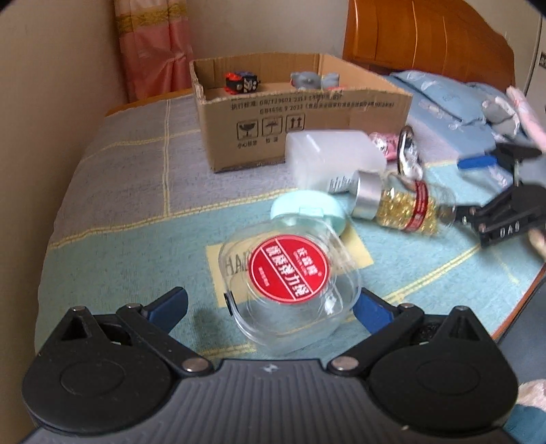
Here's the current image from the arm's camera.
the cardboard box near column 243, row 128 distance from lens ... 0.218 meters.
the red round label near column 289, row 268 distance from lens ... 0.134 meters.
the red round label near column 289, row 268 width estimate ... 0.043 meters.
